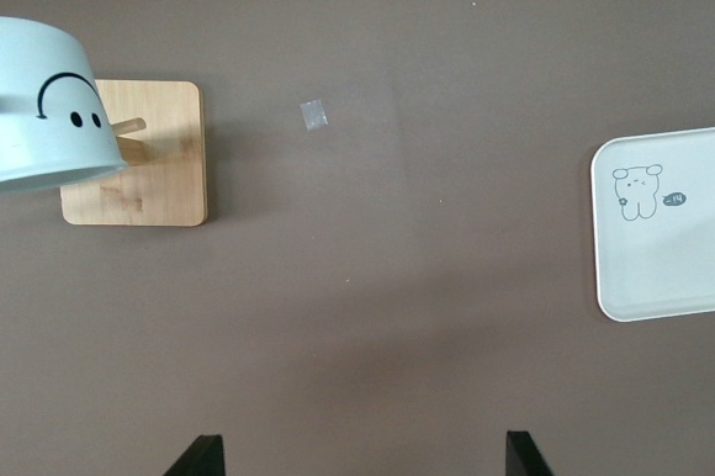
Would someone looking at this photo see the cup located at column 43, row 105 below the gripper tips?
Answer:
no
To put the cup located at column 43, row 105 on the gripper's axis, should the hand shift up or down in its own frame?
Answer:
up
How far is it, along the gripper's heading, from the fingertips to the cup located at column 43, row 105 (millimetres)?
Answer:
121 mm
